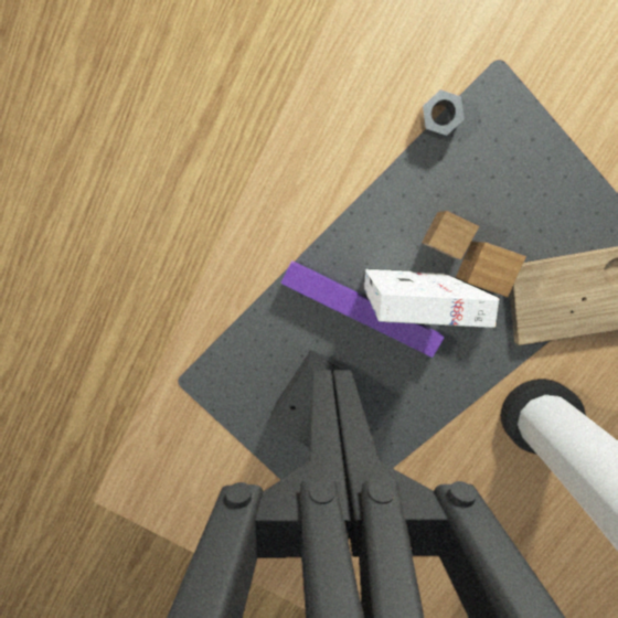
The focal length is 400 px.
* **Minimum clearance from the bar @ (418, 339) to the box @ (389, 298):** 0.8 cm
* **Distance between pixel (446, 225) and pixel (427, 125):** 10.4 cm
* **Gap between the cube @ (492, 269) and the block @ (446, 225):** 1.1 cm
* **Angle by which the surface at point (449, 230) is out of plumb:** 90 degrees
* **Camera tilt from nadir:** 12 degrees
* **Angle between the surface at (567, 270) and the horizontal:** 0 degrees
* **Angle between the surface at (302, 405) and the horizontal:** 0 degrees
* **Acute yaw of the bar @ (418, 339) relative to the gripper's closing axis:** 25 degrees
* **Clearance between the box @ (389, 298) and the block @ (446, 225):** 2.1 cm
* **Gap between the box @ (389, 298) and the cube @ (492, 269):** 1.4 cm
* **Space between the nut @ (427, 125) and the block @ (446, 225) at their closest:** 7.6 cm
